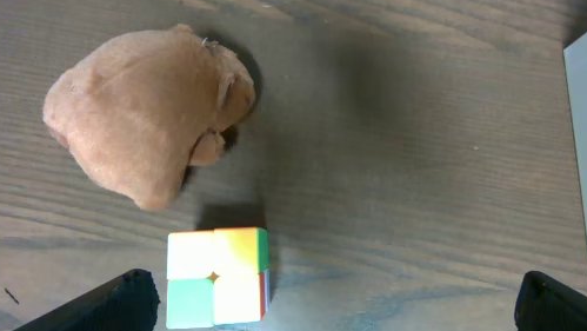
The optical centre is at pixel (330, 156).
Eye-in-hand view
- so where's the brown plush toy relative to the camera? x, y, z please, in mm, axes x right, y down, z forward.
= -94, -26, 190
